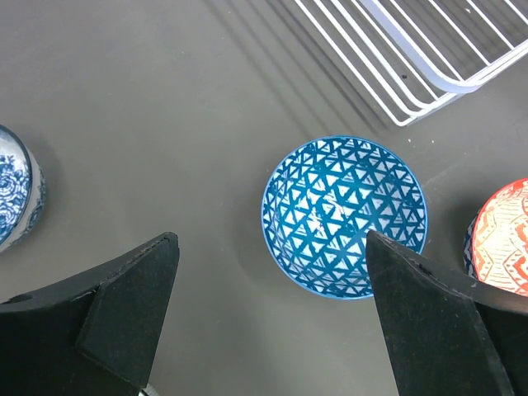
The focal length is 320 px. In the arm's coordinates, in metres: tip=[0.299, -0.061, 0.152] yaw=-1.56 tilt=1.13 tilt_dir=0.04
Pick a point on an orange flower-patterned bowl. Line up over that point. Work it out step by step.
Orange flower-patterned bowl: at (501, 226)
Going straight down, the gripper lands at: (278, 254)
Offset right in the image ≈ 0.182 m
Offset up in the image ≈ 0.026 m
Image right, in the arm's axes = (cos(yaw), sin(yaw)) = (cos(-1.56), sin(-1.56)) = (0.011, -1.000)
Image up, in the arm's axes = (-sin(yaw), cos(yaw)) = (1.000, 0.011)
Move = offset right × image right + offset up × image up = 0.182 × (0.011, -1.000) + 0.026 × (1.000, 0.011) = (0.028, -0.182) m
New position = tip + move = (0.299, -0.061) + (0.028, -0.182) = (0.327, -0.243) m
Length of the move = √(0.028² + (-0.182)²) = 0.184 m
Lined up before the move (within 0.02 m)? 0.184 ≥ 0.02, so no
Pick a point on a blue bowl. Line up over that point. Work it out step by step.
Blue bowl: at (341, 187)
Going straight down, the gripper lands at: (278, 254)
Offset right in the image ≈ 0.053 m
Offset up in the image ≈ 0.059 m
Image right, in the arm's axes = (cos(yaw), sin(yaw)) = (cos(-1.56), sin(-1.56)) = (0.011, -1.000)
Image up, in the arm's axes = (-sin(yaw), cos(yaw)) = (1.000, 0.011)
Move = offset right × image right + offset up × image up = 0.053 × (0.011, -1.000) + 0.059 × (1.000, 0.011) = (0.060, -0.052) m
New position = tip + move = (0.299, -0.061) + (0.060, -0.052) = (0.359, -0.113) m
Length of the move = √(0.060² + (-0.052)²) = 0.079 m
Lined up before the move (within 0.02 m)? 0.079 ≥ 0.02, so no
